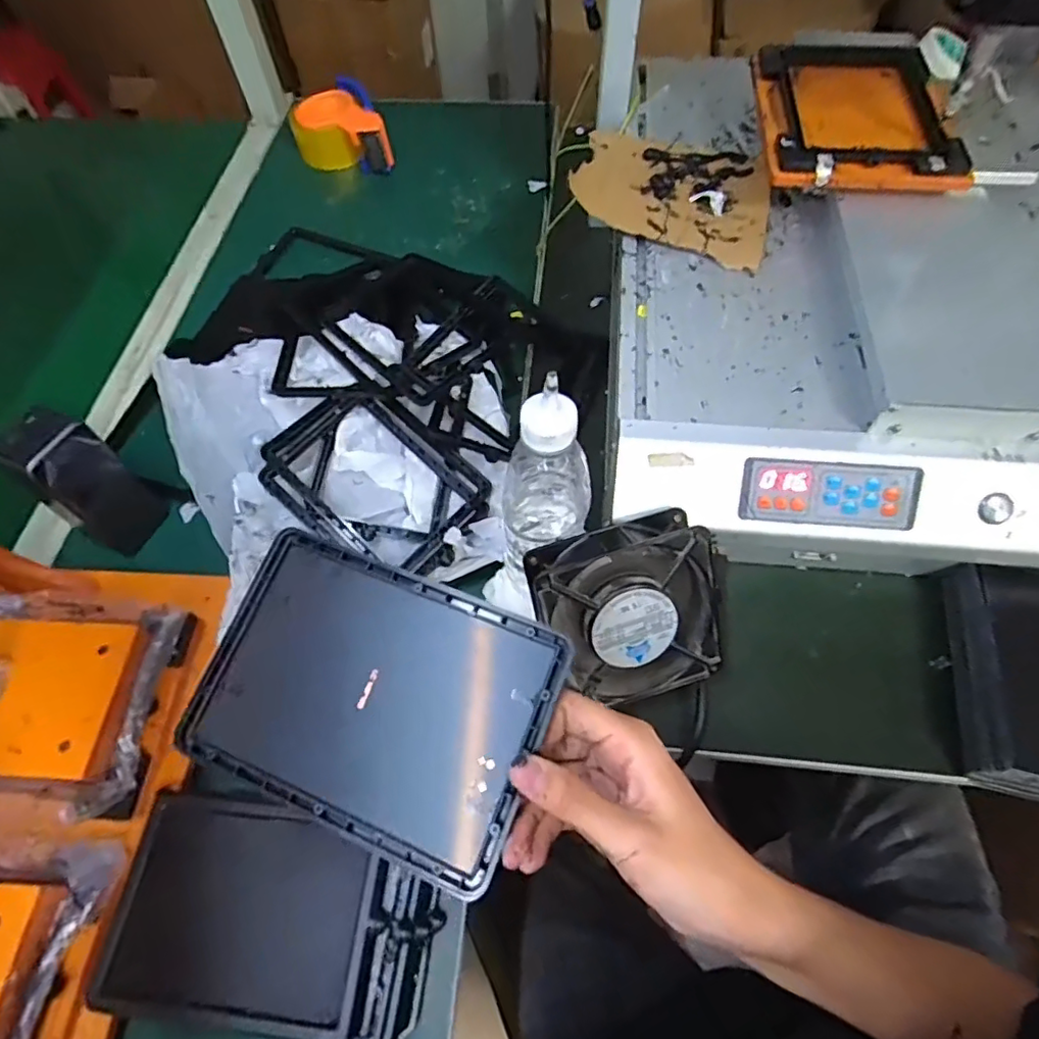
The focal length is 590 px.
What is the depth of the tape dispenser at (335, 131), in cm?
78.6
